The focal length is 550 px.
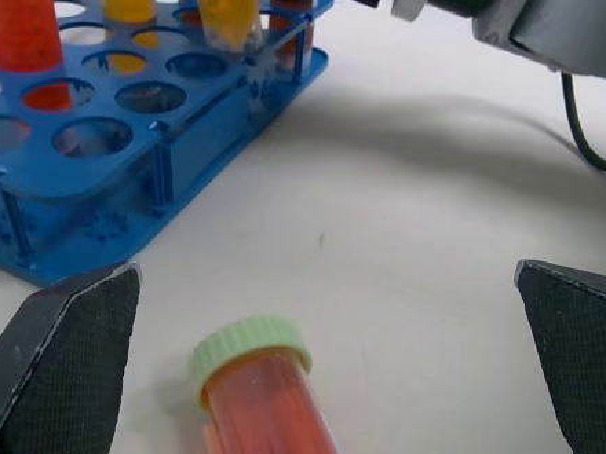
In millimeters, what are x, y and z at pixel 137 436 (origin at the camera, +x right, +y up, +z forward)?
(-47, -60, 152)

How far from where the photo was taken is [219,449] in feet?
0.480

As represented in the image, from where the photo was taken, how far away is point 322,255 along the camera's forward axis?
21.8cm

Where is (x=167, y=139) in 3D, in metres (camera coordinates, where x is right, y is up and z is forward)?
(-0.052, 0.033, 0.205)

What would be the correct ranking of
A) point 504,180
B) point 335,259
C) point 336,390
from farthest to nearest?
point 504,180, point 335,259, point 336,390

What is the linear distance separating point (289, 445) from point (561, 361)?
0.227ft

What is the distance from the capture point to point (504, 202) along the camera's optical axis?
9.93 inches

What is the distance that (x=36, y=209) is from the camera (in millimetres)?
198

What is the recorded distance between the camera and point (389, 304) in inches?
7.84

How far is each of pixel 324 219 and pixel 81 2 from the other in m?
0.176

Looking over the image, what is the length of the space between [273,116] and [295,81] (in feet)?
0.124

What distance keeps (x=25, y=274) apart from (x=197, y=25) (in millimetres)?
152

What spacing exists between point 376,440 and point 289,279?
0.069 metres

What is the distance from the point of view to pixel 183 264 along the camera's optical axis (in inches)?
8.22

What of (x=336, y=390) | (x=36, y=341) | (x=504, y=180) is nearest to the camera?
(x=36, y=341)

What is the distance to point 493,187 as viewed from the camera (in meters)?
0.262

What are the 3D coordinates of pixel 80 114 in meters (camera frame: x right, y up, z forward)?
(-0.083, 0.042, 0.200)

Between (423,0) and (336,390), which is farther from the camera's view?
(423,0)

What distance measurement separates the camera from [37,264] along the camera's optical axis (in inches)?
7.61

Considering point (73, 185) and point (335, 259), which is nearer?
point (73, 185)

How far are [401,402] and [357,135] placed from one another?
16.2 cm

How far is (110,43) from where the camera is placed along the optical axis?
0.814 feet

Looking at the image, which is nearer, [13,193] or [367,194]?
[13,193]
